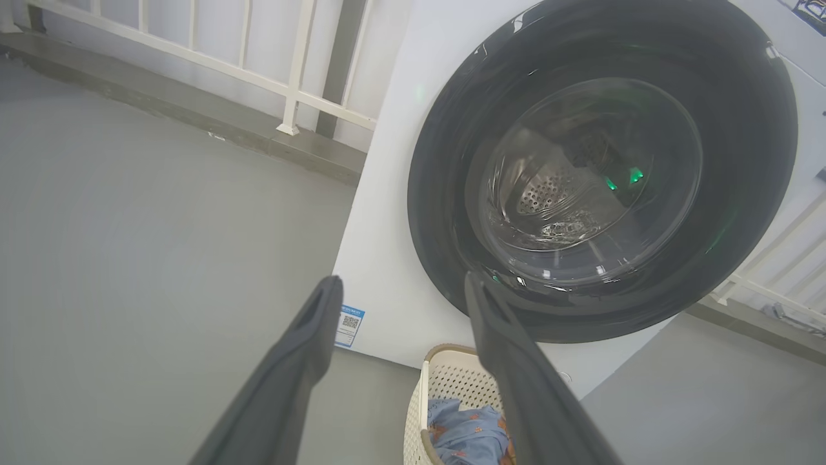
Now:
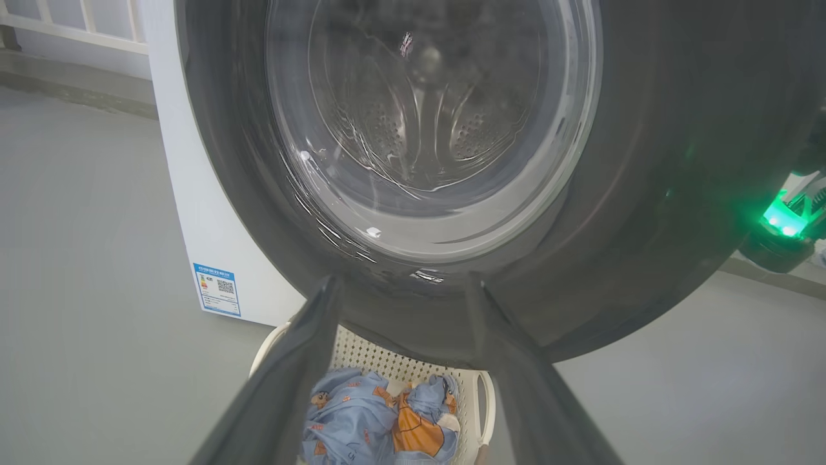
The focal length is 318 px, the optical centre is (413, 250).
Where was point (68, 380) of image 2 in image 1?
[208, 409]
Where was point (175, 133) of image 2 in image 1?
[370, 198]
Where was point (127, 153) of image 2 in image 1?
[183, 163]
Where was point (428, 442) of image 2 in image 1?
out of view
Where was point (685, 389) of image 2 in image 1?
[683, 421]
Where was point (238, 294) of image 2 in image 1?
[359, 329]
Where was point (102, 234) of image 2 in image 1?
[189, 253]
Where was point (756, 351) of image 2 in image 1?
[726, 389]
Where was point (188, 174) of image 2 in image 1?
[366, 230]
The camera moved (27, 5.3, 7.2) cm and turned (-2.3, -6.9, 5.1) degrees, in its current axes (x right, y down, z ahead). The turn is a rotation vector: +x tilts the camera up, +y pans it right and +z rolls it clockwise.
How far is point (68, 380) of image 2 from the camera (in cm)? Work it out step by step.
In image 1: (208, 409)
Lens distortion: too large to triangulate
Depth ~ 42.8 cm
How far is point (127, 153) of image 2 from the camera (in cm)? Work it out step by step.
In image 1: (183, 163)
Lens distortion: too large to triangulate
Depth ~ 92.4 cm
